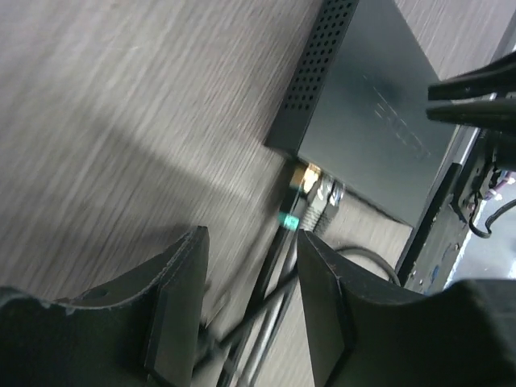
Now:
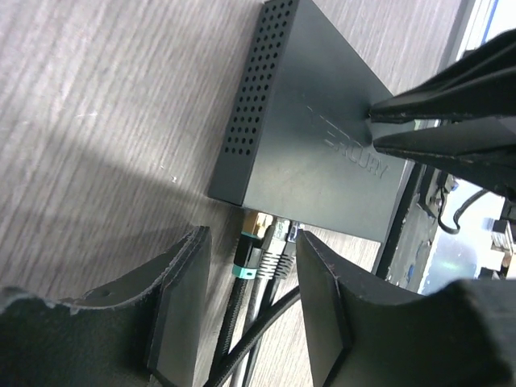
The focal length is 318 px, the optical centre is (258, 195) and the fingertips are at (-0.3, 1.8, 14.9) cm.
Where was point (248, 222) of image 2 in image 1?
[296, 176]
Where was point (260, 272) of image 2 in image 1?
[301, 224]
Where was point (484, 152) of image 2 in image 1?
out of view
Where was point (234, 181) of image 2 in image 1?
[291, 133]
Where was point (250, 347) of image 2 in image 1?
[282, 294]
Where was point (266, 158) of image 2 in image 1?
[322, 115]
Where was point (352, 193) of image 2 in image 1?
[393, 170]
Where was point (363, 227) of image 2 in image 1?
[398, 207]
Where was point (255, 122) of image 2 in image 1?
[316, 81]
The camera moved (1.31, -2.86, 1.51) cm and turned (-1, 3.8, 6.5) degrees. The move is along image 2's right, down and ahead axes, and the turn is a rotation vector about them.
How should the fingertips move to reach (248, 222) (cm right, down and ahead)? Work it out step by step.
Match in image 1: (296, 176)
Lens distortion: small
Without the rotation = (296, 176) rotated by (1, -3.8, -6.5) degrees = (272, 168)
Disparity in y = 168 - 222 = -54 px
Pixels from centre = 168 - 195 = -27 px
Depth = (focal length * move down - pixels from centre * move ahead) / disparity = (318 * (-2.86) - (-27) * 1.51) / (-54) = (-909.48 - (-40.77)) / (-54) = -868.71 / (-54) = 16.1 cm
Right of the camera = (x - centre x) * depth / focal length = (248 - 258) * 16.1 / 318 = -0.5 cm
Down from the camera = (y - centre y) * depth / focal length = (222 - 195) * 16.1 / 318 = 1.4 cm
From the fingertips = (right, down, depth) - fingertips = (-0.5, 1.4, 16.1) - (-0.3, 1.8, 14.9) = (-0.2, -0.4, 1.2) cm
Between the fingers? maybe
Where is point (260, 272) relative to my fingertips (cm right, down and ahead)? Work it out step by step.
Match in image 1: (301, 224)
Lens distortion: small
Without the rotation = (301, 224) rotated by (1, -3.8, -6.5) degrees = (282, 214)
Disparity in y = 214 - 272 = -58 px
Pixels from centre = 214 - 195 = 19 px
Depth = (focal length * move down - pixels from centre * move ahead) / disparity = (318 * (-2.86) - 19 * 1.51) / (-58) = (-909.48 - 28.69) / (-58) = -938.17 / (-58) = 16.2 cm
Right of the camera = (x - centre x) * depth / focal length = (260 - 258) * 16.2 / 318 = 0.1 cm
Down from the camera = (y - centre y) * depth / focal length = (272 - 195) * 16.2 / 318 = 3.9 cm
From the fingertips = (right, down, depth) - fingertips = (0.1, 3.9, 16.2) - (-0.3, 1.8, 14.9) = (0.4, 2.1, 1.3) cm
Between the fingers? no
